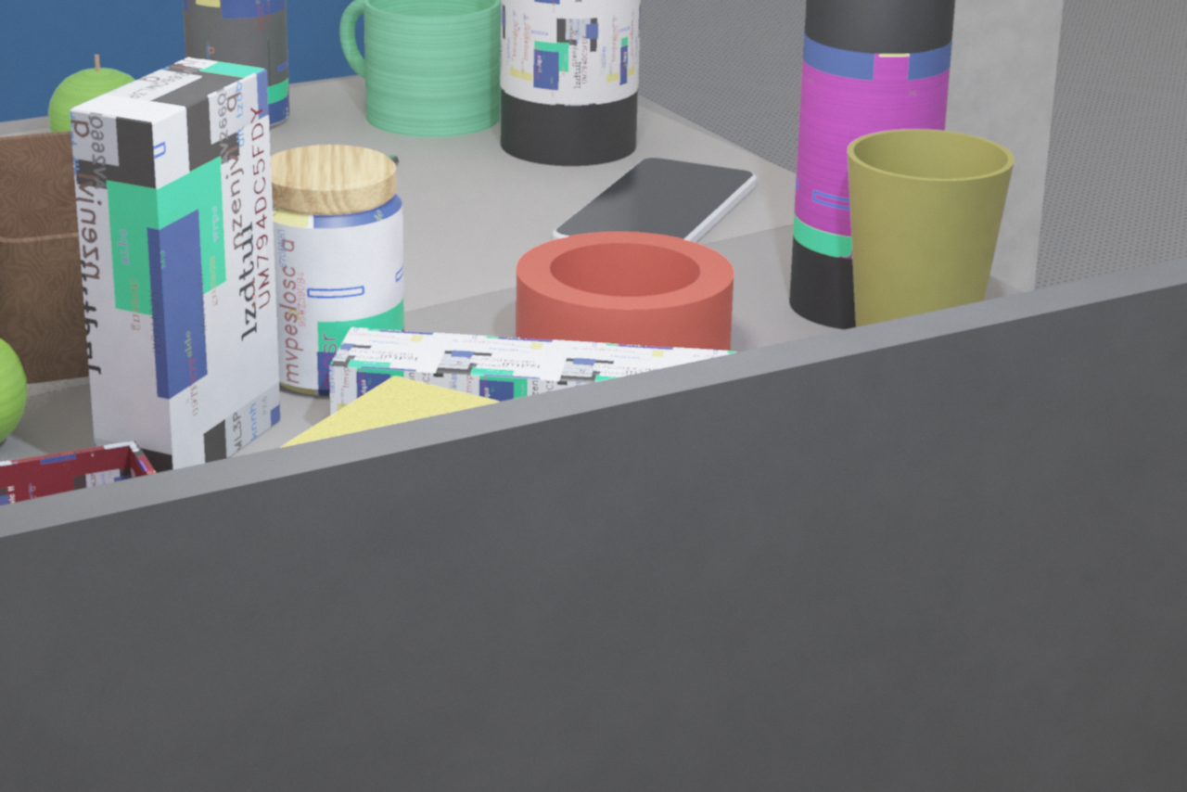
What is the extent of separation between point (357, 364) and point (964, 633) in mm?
327

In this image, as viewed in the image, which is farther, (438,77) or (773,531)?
(438,77)

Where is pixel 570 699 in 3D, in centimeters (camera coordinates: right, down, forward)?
(-0.8, 10.6, 81.4)

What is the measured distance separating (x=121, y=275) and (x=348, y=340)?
0.136 meters

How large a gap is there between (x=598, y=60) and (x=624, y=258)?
27.3cm

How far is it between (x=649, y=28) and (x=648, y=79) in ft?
1.086

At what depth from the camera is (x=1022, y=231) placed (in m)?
2.829

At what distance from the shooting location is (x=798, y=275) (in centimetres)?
124.5

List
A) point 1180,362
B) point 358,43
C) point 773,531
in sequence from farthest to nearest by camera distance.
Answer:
point 358,43 > point 1180,362 > point 773,531

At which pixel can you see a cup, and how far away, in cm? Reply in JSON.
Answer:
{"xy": [924, 220], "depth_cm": 112.4}

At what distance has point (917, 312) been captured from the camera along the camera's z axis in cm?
114.9

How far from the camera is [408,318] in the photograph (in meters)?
1.238

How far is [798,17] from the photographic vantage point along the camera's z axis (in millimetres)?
4362

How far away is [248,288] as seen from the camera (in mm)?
1066

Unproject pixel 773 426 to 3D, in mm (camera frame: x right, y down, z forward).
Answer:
(63, 10, 814)

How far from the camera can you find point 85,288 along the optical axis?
3.337 ft

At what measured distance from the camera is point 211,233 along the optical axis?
3.372 ft

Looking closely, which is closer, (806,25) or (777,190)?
(806,25)
